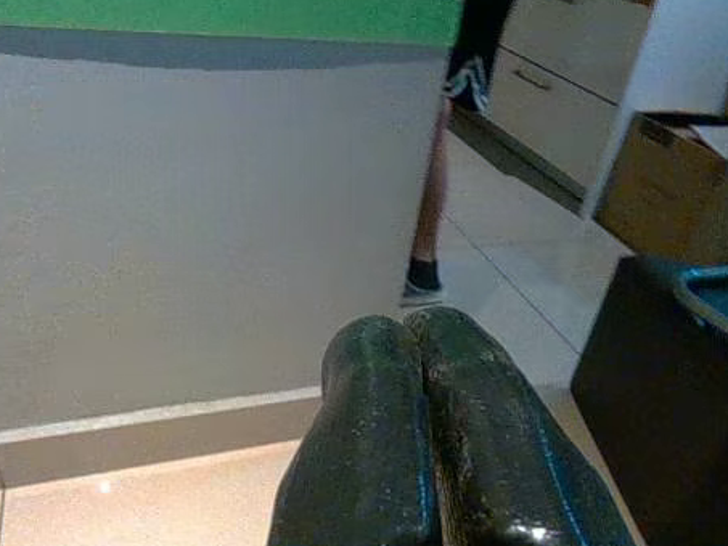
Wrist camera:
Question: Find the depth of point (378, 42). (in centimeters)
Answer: 75.6 centimeters.

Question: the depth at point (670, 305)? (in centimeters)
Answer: 93.6 centimeters.

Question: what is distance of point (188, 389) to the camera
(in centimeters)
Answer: 94.2 centimeters.

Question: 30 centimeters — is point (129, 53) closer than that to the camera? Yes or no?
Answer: No.

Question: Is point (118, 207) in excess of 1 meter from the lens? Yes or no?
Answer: No.

